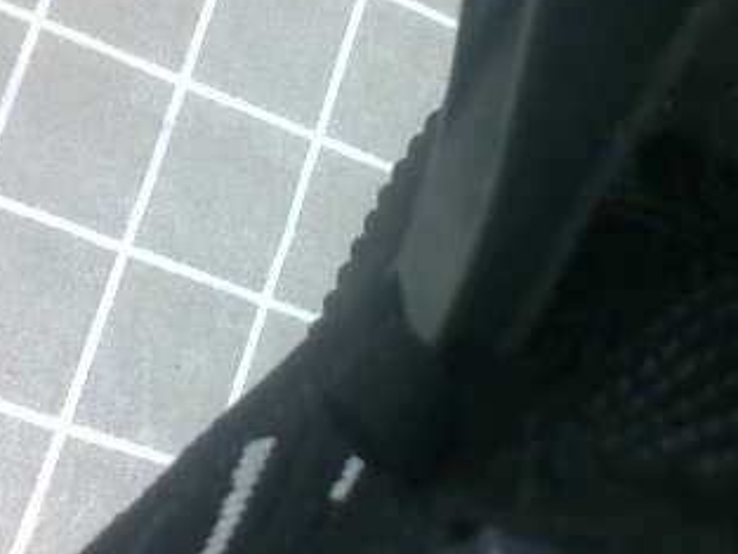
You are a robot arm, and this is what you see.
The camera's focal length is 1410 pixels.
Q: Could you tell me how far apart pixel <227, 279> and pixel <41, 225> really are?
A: 4.9cm
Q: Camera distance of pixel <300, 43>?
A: 39.3cm
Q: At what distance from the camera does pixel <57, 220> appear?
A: 36.2cm
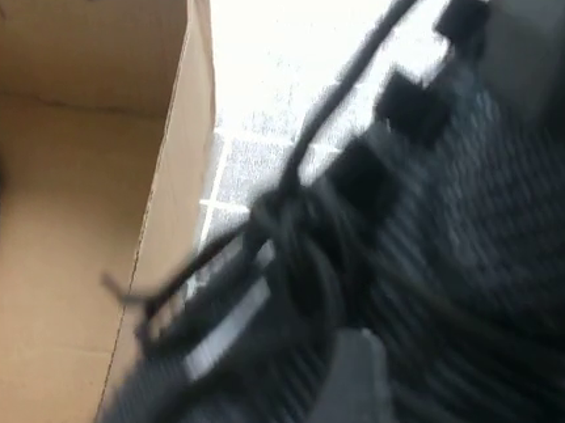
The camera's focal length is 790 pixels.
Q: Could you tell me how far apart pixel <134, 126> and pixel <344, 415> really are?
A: 38.3cm
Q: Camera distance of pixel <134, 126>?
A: 45.0cm
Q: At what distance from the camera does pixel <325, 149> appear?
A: 45.4cm
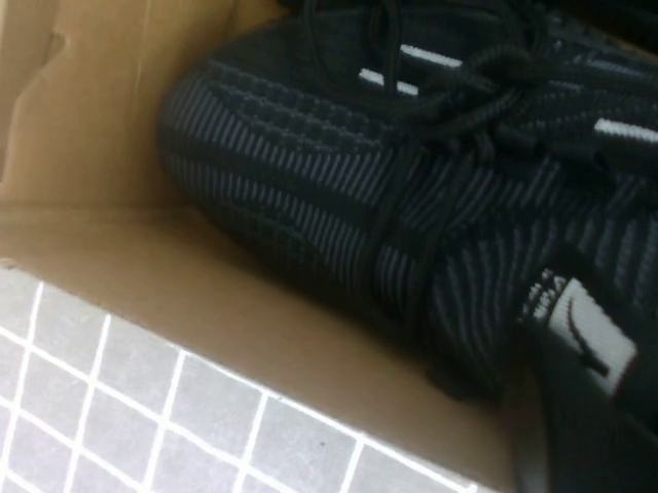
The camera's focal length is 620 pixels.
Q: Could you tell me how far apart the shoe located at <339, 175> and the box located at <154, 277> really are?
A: 6.4cm
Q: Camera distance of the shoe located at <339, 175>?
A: 17.0cm
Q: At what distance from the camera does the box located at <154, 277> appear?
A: 18.7cm
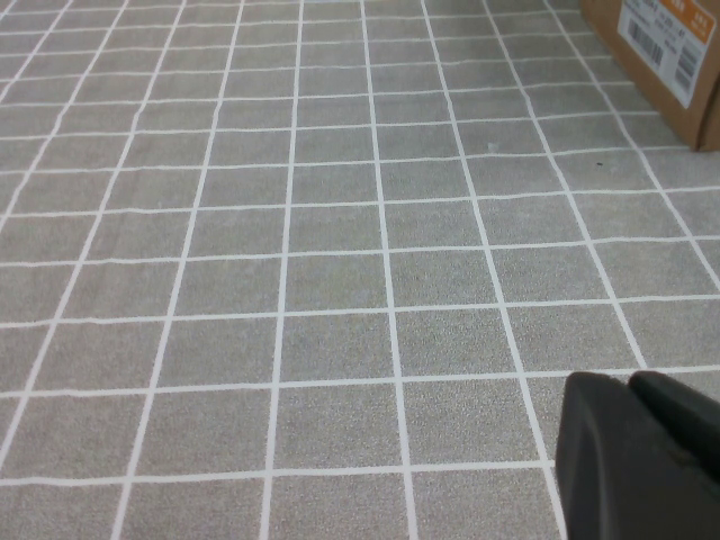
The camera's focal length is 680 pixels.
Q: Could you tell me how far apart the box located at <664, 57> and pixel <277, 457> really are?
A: 32.2cm
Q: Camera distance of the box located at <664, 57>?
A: 39.9cm
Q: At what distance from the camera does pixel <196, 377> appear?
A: 27.2cm
